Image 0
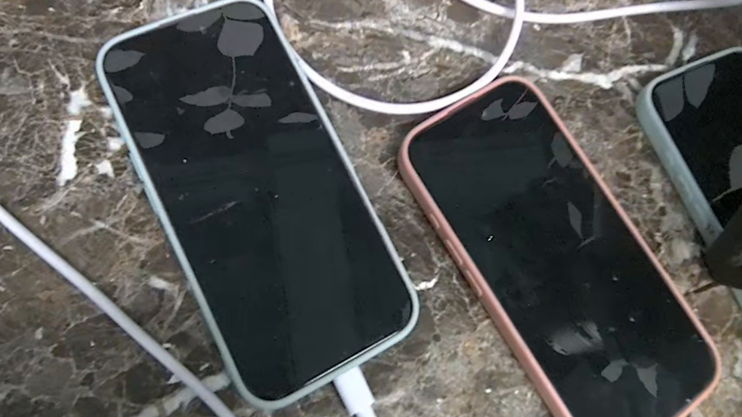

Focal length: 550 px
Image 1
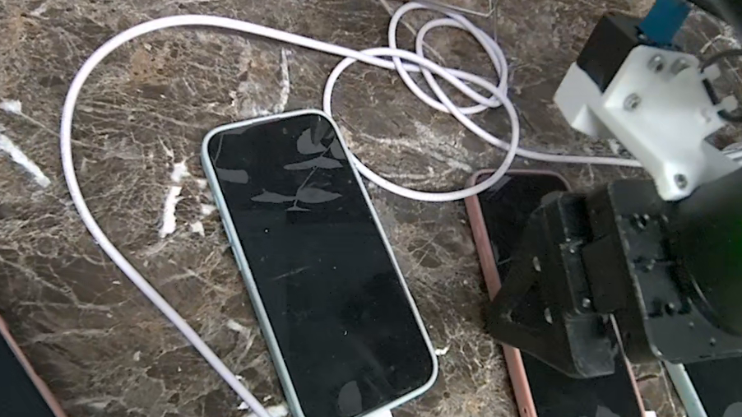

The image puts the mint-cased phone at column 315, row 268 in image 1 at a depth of 267 mm.
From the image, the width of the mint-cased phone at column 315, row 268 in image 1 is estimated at 75 mm.
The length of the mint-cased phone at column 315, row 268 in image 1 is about 149 mm.
